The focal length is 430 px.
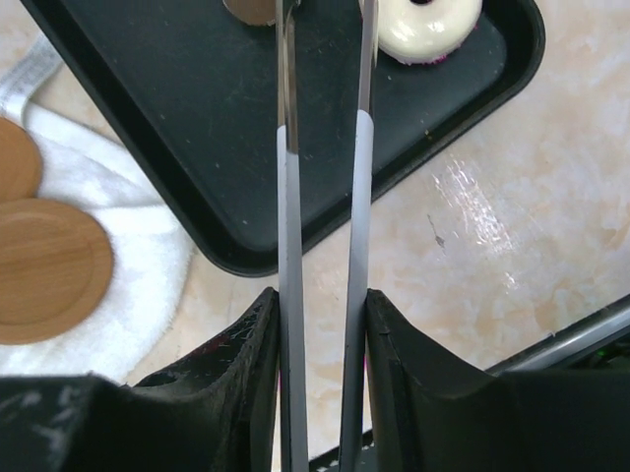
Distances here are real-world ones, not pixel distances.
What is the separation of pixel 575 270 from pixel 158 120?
0.29 m

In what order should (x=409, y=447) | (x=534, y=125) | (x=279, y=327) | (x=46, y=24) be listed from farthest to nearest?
(x=46, y=24), (x=534, y=125), (x=279, y=327), (x=409, y=447)

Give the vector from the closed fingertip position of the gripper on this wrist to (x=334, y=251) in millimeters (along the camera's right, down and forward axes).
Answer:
(8, -12, 126)

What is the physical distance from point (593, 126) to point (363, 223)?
0.20 m

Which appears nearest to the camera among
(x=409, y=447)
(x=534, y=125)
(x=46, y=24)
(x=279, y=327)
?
(x=409, y=447)

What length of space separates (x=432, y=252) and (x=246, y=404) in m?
0.21

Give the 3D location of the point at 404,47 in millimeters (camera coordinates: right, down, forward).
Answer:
(51, -108, 241)

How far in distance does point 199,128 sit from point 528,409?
0.28 meters

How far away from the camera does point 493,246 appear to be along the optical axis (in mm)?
260

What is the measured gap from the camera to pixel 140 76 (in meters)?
0.29

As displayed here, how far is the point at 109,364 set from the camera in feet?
0.91

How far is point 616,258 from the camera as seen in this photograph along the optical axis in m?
0.25

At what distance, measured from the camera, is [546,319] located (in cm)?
25.5

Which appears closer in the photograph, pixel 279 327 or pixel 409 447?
pixel 409 447

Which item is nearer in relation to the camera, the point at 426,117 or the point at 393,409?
the point at 393,409

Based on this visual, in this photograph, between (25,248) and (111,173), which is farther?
(111,173)

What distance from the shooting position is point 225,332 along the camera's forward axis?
0.338 ft

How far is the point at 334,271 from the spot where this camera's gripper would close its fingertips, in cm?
12.7

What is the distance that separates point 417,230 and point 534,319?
91 millimetres

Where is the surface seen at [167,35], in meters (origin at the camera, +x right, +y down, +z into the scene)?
(-0.098, -0.134, 0.290)

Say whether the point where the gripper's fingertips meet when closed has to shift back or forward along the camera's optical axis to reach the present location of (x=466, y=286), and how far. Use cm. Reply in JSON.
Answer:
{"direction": "forward", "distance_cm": 11.4}

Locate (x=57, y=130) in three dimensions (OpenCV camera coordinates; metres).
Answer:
(-0.175, -0.072, 0.298)

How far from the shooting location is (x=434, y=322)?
0.27 metres

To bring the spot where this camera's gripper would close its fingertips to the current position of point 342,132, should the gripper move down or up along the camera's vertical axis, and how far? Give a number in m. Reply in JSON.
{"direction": "up", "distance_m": 0.088}

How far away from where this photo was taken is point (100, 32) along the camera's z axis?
29.7cm

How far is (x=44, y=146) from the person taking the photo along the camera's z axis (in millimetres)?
298

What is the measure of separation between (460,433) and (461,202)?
23.2 cm
